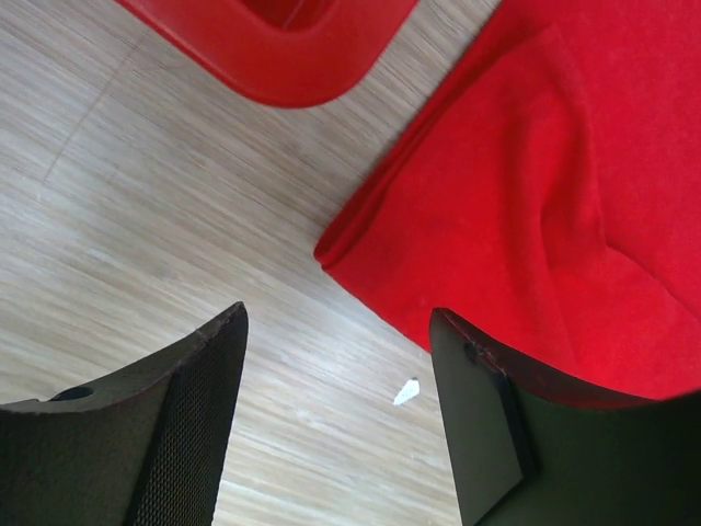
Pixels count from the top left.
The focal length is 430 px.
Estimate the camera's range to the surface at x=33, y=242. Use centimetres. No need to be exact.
Somewhere near 15 cm.

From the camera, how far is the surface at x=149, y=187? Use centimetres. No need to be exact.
It's roughly 16 cm from the lens.

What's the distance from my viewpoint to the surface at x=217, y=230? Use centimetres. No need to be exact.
The surface at x=217, y=230 sits about 17 cm away.

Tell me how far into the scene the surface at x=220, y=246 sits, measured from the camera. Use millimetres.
About 170 mm.

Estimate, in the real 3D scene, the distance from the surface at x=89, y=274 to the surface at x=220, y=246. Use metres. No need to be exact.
About 0.05 m, straight-line.

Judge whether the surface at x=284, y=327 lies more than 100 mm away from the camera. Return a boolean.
true

